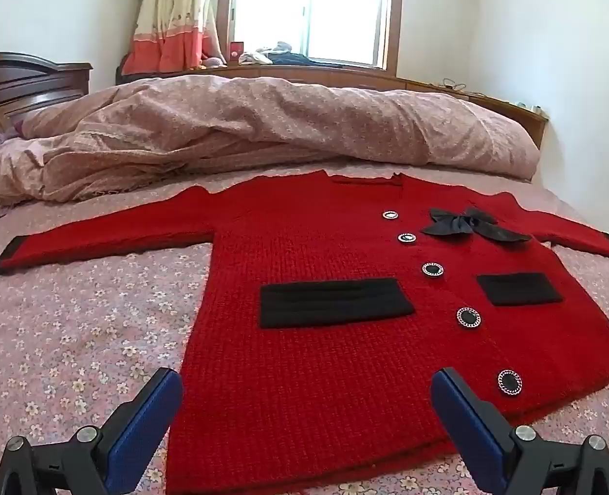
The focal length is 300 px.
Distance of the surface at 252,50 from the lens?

206.0 centimetres

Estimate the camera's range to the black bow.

38.7 centimetres

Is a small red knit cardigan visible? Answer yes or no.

yes

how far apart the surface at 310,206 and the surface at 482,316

26.3 centimetres

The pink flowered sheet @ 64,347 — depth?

18.1 centimetres

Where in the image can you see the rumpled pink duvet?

258,137

